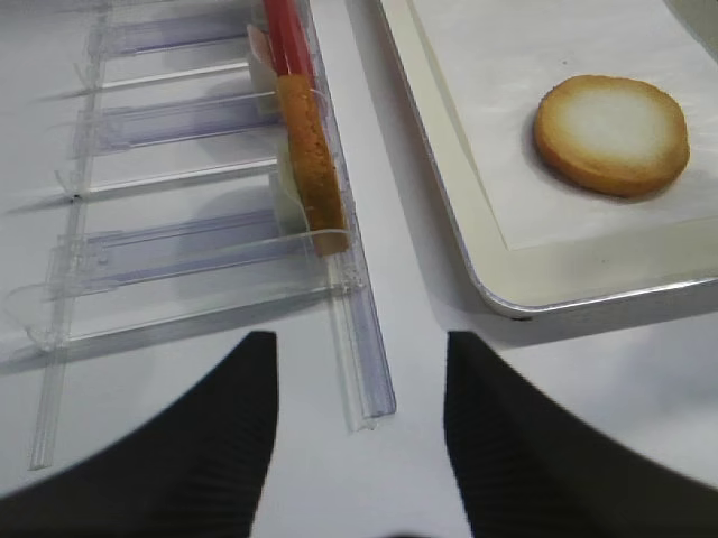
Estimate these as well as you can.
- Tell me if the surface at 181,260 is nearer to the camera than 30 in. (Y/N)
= Y
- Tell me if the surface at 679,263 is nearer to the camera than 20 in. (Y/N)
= Y
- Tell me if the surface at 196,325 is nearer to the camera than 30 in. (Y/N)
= Y
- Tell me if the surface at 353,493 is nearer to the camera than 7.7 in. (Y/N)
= N
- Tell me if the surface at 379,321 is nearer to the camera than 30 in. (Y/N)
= Y
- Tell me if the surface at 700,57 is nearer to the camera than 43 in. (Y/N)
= Y
